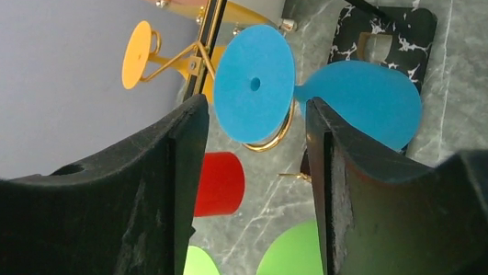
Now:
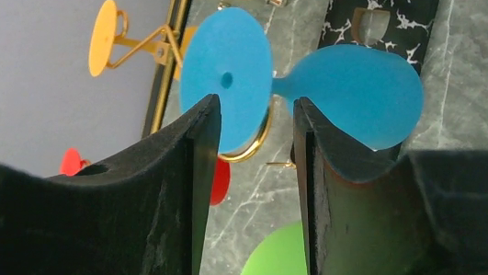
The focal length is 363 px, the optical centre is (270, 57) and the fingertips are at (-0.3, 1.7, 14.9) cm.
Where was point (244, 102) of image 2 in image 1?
[270, 102]
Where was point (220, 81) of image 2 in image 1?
[249, 85]
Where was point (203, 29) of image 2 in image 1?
[235, 43]
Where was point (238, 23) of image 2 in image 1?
[266, 37]
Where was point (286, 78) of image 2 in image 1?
[303, 86]
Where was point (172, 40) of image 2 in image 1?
[204, 54]
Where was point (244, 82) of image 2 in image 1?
[270, 85]
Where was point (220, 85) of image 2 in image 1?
[250, 89]
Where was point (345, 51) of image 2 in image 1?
[354, 66]
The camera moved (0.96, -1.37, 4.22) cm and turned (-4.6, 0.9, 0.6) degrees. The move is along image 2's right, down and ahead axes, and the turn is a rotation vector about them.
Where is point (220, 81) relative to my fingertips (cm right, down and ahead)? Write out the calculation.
Same point in image 1: (249, 85)
Lens distortion: small
With the camera's turn undone = (249, 85) rotated by (4.6, -0.9, -0.6) degrees = (243, 56)
Disparity in y = 56 - 81 = -25 px
Pixels from centre = 56 - 57 = -1 px
Depth = (focal length × move down - pixels from centre × move ahead) / disparity = (363 × (-1.37) - (-1) × 4.22) / (-25) = (-497.31 - (-4.22)) / (-25) = -493.09 / (-25) = 19.7 cm
Right of the camera = (x - centre x) × depth / focal length = (220 - 270) × 19.7 / 363 = -2.7 cm
Down from the camera = (y - centre y) × depth / focal length = (81 - 57) × 19.7 / 363 = 1.3 cm
Offset = (right, down, depth) - fingertips = (-2.7, 1.3, 19.7) - (-0.3, 1.7, 14.9) = (-2.4, -0.4, 4.8) cm
Between the fingers? no
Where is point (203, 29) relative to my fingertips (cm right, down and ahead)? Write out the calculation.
Same point in image 1: (235, 43)
Lens distortion: small
With the camera's turn undone = (235, 43) rotated by (4.6, -0.9, -0.6) degrees = (229, 14)
Disparity in x = 229 - 203 = 26 px
Pixels from centre = 229 - 270 = -41 px
Depth = (focal length × move right - pixels from centre × move ahead) / disparity = (363 × 0.96 - (-41) × 4.22) / 26 = (348.48 - (-173.02)) / 26 = 521.5 / 26 = 20.1 cm
Right of the camera = (x - centre x) × depth / focal length = (203 - 270) × 20.1 / 363 = -3.7 cm
Down from the camera = (y - centre y) × depth / focal length = (29 - 57) × 20.1 / 363 = -1.6 cm
Offset = (right, down, depth) - fingertips = (-3.7, -1.6, 20.1) - (-0.3, 1.7, 14.9) = (-3.4, -3.3, 5.2) cm
Between the fingers? no
